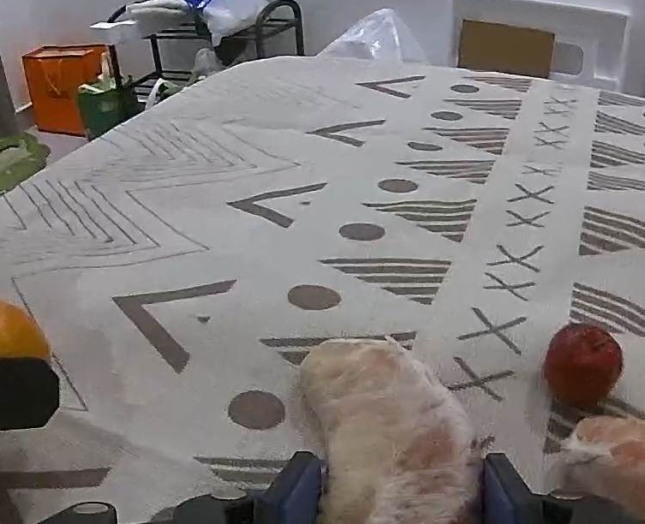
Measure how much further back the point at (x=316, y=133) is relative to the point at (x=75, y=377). 5.8 in
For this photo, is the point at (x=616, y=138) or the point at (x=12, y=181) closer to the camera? the point at (x=616, y=138)
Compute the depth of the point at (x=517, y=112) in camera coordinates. 14.3 in
